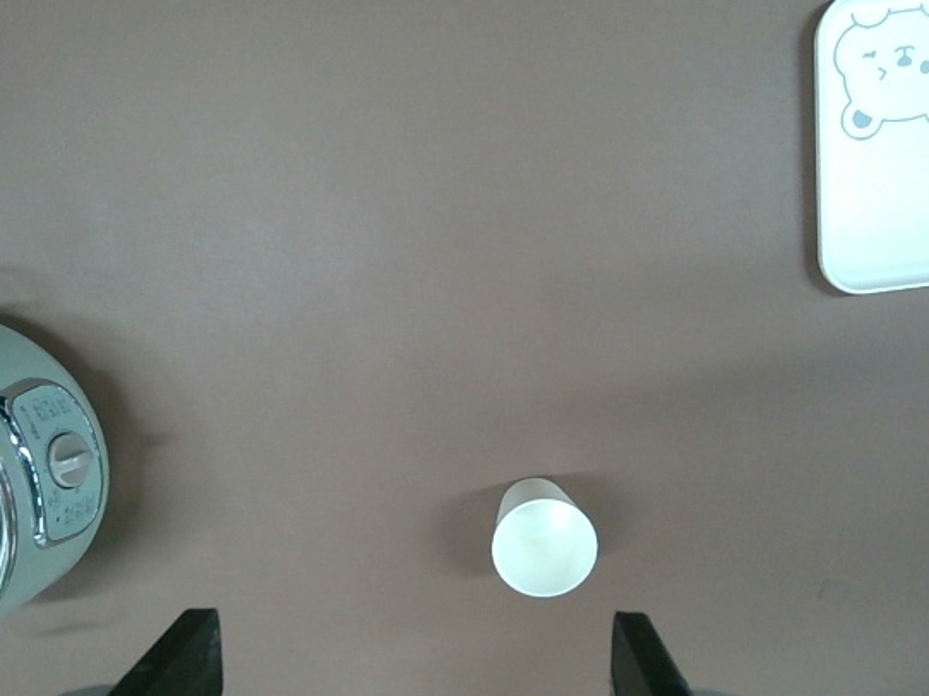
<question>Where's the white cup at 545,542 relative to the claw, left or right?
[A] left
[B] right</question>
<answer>B</answer>
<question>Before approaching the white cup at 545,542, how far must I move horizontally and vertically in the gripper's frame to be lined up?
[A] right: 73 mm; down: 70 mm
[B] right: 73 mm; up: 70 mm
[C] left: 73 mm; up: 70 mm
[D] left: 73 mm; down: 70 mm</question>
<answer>A</answer>
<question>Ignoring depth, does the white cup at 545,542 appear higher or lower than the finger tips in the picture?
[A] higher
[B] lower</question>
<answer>A</answer>
